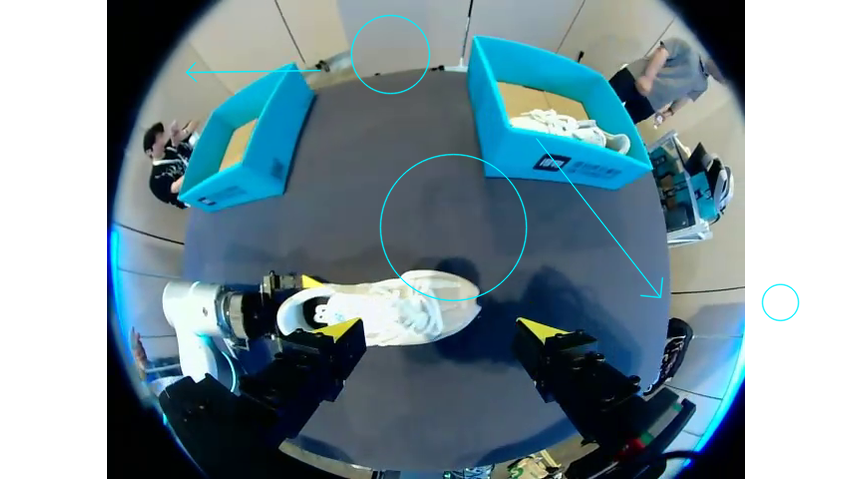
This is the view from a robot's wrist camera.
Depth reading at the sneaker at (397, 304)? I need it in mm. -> Estimated at 230 millimeters.
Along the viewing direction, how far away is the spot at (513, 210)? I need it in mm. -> The spot at (513, 210) sits about 356 millimeters away.
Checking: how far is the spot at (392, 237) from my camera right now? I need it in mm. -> Roughly 339 millimeters.
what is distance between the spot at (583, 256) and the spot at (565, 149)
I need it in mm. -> About 218 millimeters apart.
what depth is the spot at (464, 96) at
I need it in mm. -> I'd say 393 millimeters.
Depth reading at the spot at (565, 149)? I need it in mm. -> I'd say 250 millimeters.
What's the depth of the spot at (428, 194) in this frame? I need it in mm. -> 352 millimeters.
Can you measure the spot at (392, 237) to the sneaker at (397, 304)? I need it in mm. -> approx 139 millimeters
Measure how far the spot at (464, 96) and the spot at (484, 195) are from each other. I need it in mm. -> The distance is about 258 millimeters.
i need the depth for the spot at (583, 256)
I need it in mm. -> I'd say 350 millimeters.
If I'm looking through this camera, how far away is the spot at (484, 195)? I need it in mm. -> Roughly 357 millimeters from the viewpoint.
